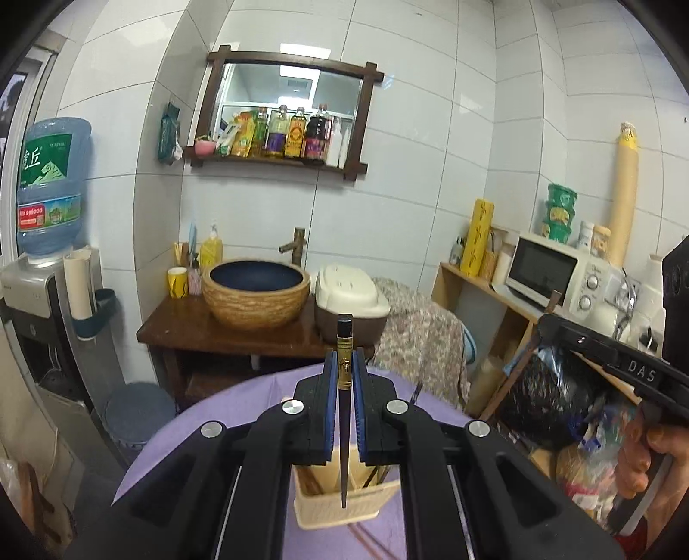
What's nearer the camera in this picture, pixel (239,349) or the purple tablecloth seen at (224,414)? -> the purple tablecloth seen at (224,414)
From where this photo was taken, how far away is pixel (566,326)? -> 13 cm
How much farther than pixel (323,421) is pixel (392,105) from the camera? -> 90 cm
